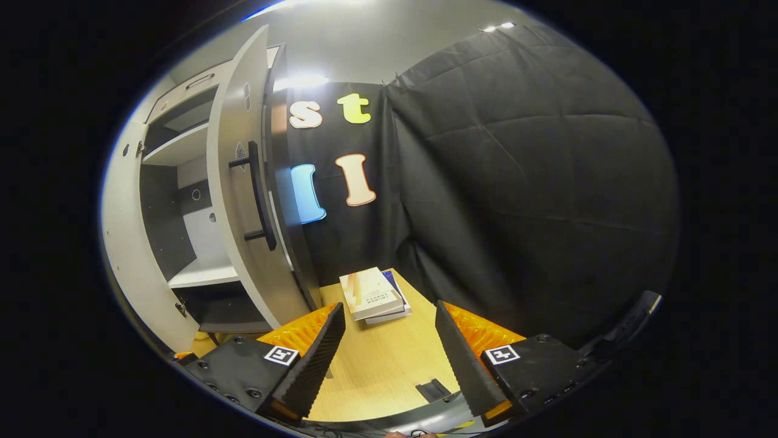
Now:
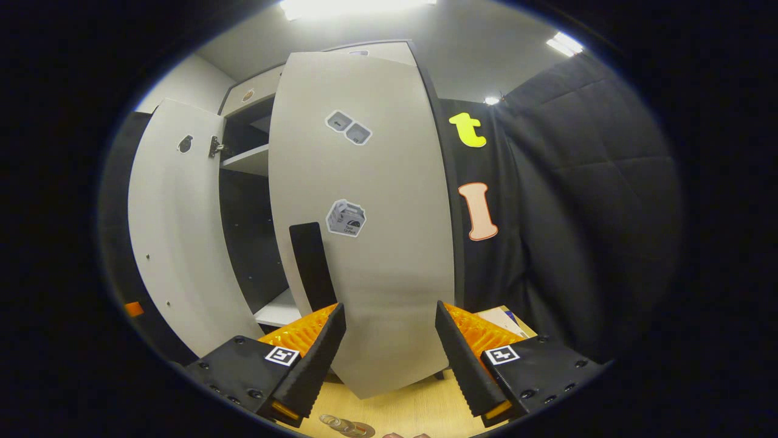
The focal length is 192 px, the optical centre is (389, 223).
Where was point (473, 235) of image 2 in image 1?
[350, 201]
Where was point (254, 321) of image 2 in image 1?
[168, 287]
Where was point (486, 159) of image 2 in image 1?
[368, 132]
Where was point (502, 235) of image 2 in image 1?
[384, 201]
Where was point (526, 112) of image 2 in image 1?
[411, 89]
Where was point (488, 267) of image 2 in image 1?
[370, 231]
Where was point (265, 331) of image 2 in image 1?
[180, 295]
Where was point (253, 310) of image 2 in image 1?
[166, 278]
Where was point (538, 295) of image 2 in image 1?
[428, 257]
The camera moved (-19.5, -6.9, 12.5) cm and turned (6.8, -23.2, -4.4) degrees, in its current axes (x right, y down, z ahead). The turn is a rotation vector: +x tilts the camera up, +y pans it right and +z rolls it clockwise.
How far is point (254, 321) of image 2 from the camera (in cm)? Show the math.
Match in image 1: (168, 287)
Lens distortion: too large to triangulate
Estimated depth ≈ 33.2 cm
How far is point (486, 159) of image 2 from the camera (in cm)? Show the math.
Match in image 1: (368, 132)
Lens distortion: too large to triangulate
Estimated depth ≈ 90.3 cm
